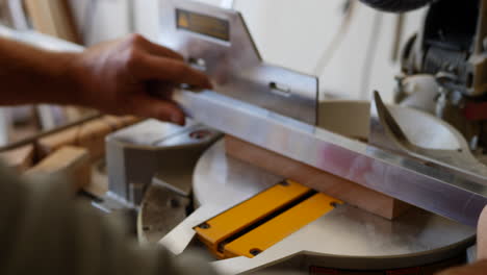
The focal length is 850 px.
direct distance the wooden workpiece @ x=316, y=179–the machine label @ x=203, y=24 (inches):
10
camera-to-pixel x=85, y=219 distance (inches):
25
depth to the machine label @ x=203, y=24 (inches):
45
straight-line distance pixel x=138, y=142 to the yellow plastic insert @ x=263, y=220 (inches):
10
